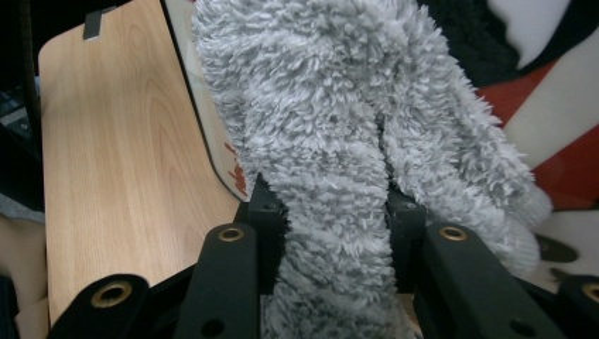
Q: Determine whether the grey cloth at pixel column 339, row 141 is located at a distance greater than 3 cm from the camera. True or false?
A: true
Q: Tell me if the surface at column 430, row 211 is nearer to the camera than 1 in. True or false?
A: false
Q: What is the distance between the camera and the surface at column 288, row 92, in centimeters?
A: 7.8 cm
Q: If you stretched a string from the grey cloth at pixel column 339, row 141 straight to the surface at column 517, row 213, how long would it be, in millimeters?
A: 53 mm
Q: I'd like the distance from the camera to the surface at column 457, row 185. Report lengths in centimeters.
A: 8.1 cm
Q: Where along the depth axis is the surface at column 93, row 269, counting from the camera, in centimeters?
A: 25.0 cm
